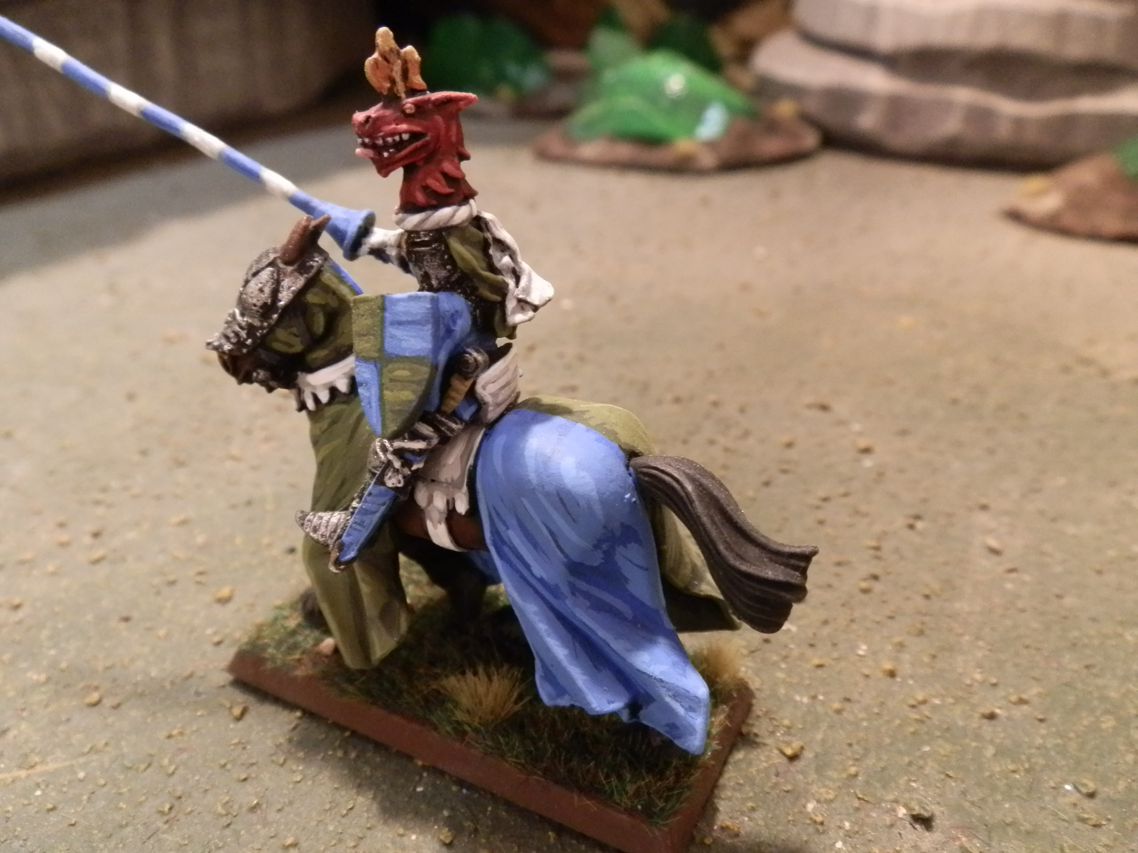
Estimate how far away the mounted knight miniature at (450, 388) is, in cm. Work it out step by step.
Edge pixels: (297, 221), (700, 753)
Real size ≈ 6.2 cm
Size in pixels = √((700 − 297)² + (753 − 221)²) = 667 px
Focal length ≈ 920 px
Distance from the camera = focal length × real size / size in pixels = 920 × 6.2 / 667 = 8.6 cm
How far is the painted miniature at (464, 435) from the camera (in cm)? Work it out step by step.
Edge pixels: (294, 196), (703, 747)
Real size ≈ 6.4 cm
Size in pixels = √((703 − 294)² + (747 − 196)²) = 686 px
Distance from the camera = focal length × real size / size in pixels = 920 × 6.4 / 686 = 8.6 cm
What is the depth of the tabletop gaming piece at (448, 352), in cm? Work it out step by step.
Edge pixels: (295, 193), (703, 736)
Real size ≈ 6.3 cm
Size in pixels = √((703 − 295)² + (736 − 193)²) = 679 px
Distance from the camera = focal length × real size / size in pixels = 920 × 6.3 / 679 = 8.5 cm
